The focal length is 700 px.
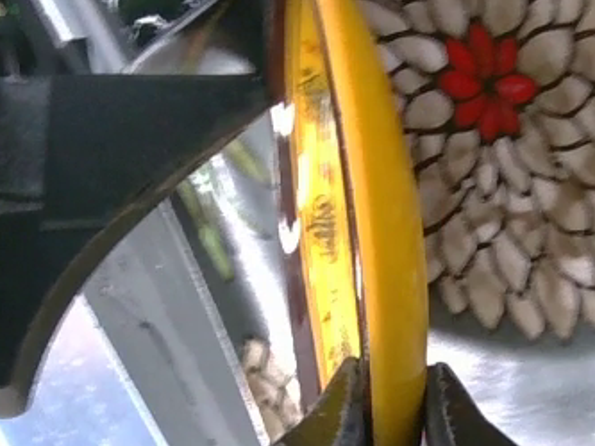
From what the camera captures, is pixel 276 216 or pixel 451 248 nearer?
pixel 451 248

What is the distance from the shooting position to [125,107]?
22.0 cm

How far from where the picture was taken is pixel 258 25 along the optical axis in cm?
21.3

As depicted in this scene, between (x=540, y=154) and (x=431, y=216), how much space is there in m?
0.042

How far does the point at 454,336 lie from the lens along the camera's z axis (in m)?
0.217

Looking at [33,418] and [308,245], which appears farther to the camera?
[33,418]

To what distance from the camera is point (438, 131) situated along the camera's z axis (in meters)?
0.192

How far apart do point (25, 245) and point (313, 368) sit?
104 millimetres

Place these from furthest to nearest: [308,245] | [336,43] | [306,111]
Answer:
1. [308,245]
2. [306,111]
3. [336,43]

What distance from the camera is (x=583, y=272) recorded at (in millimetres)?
175

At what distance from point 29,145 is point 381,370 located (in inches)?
5.45

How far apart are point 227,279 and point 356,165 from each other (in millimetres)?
192

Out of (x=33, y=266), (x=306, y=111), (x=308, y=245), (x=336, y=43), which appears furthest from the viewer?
(x=308, y=245)

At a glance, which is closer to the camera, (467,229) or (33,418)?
(467,229)

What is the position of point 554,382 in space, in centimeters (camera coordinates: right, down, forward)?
(7.6, 4.8, 19.7)

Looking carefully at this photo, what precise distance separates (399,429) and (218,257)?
19.1 cm

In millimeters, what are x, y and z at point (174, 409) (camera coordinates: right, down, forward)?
(-67, 103, 391)

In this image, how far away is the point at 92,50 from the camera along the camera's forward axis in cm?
33.2

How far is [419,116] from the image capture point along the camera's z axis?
7.64 inches

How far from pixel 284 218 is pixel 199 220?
0.058 meters

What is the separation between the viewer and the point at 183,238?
1.075 feet

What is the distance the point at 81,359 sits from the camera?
0.461m

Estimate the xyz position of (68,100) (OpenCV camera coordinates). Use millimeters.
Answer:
(-66, -35, 219)
